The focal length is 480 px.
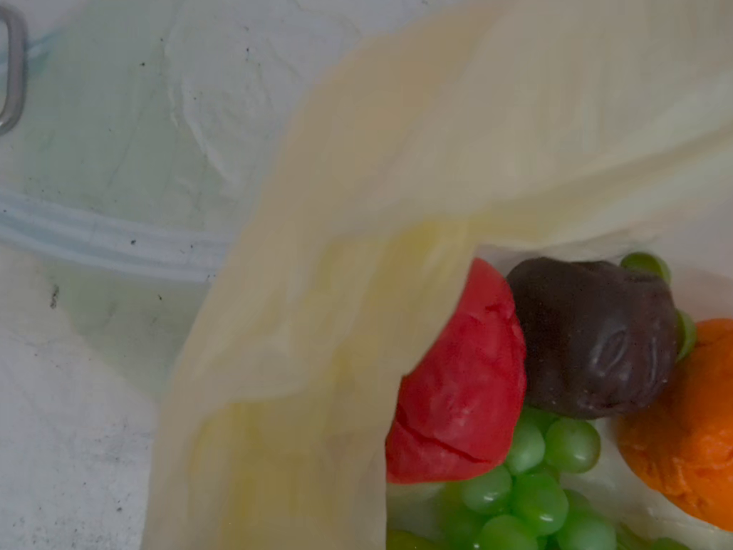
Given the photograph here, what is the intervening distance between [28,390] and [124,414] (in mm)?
35

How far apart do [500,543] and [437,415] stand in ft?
0.172

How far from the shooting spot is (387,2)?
215 mm

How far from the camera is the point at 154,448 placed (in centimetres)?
16.4

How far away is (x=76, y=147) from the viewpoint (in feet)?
0.615

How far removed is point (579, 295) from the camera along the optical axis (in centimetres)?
15.3

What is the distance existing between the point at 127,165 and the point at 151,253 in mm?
33

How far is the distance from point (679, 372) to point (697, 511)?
4.2cm

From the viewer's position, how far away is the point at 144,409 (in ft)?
0.577

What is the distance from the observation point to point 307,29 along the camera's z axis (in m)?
0.208

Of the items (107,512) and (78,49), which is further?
(78,49)

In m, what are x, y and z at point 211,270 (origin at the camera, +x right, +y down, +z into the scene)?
(-0.061, -0.001, 0.187)

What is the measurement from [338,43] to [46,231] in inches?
5.31

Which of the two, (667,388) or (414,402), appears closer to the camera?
(414,402)

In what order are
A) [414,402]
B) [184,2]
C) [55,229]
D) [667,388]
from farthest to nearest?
[184,2]
[55,229]
[667,388]
[414,402]

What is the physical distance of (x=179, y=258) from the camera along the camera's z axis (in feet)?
0.611

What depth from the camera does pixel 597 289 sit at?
152mm

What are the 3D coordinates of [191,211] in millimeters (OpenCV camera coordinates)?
(-69, -22, 190)

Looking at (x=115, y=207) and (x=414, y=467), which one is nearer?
(x=414, y=467)

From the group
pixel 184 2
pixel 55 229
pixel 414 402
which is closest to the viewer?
pixel 414 402

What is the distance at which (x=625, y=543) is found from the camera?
0.162 metres

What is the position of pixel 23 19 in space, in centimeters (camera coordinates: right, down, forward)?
(-13.3, -9.2, 19.2)

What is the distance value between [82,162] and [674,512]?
0.898ft
